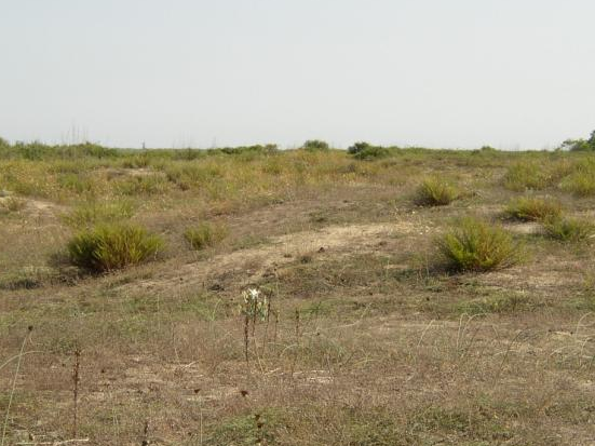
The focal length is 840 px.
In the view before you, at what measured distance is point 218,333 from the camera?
20.8 feet

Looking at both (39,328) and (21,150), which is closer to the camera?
(39,328)

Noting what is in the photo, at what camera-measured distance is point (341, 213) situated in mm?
12694

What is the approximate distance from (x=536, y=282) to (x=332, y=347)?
362 cm

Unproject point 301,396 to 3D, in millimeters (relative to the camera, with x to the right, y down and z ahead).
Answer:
(24, 964, 4635)

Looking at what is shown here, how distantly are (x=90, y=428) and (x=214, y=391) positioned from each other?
0.91m

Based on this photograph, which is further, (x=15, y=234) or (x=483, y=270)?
(x=15, y=234)

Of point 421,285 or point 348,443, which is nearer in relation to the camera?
point 348,443

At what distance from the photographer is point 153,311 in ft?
26.4

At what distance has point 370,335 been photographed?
21.4 ft

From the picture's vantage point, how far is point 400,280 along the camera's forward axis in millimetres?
9099

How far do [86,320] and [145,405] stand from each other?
278 centimetres

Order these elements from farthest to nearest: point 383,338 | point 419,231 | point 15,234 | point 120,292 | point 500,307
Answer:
point 15,234
point 419,231
point 120,292
point 500,307
point 383,338

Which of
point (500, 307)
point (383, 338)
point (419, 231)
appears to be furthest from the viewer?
point (419, 231)

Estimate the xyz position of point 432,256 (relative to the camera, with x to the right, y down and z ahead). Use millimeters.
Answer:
(1548, 385, 9691)

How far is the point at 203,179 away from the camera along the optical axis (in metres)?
20.7

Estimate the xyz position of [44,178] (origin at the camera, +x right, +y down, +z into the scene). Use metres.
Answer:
(-6.16, -1.08, 20.31)

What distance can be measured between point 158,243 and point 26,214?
6.07 meters

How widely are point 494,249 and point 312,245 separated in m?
2.40

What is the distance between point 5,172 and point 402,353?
18025 millimetres

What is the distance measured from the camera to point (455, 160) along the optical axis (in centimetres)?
2758

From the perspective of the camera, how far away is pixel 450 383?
4958 millimetres

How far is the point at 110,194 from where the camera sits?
18.6 metres
